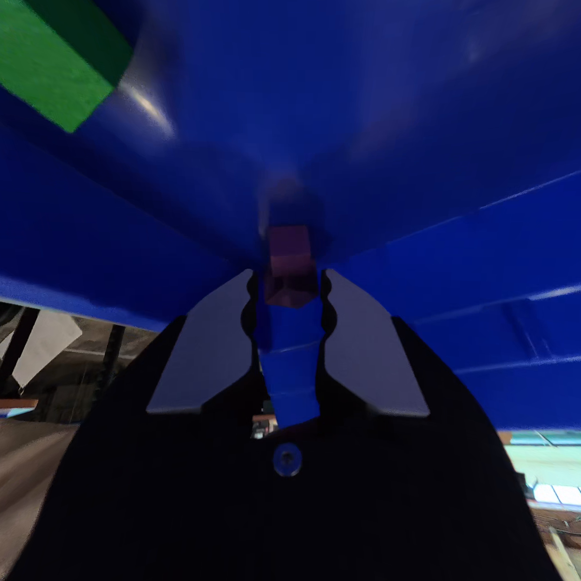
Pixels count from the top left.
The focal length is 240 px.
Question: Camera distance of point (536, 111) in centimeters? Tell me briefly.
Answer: Its depth is about 8.3 cm.

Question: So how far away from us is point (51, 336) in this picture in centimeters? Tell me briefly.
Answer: 163.5 cm from the camera.

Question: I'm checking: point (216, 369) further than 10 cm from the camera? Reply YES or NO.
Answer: NO

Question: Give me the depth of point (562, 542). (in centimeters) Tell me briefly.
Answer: It's roughly 420.6 cm from the lens.

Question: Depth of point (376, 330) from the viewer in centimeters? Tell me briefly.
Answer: Depth: 8.7 cm.

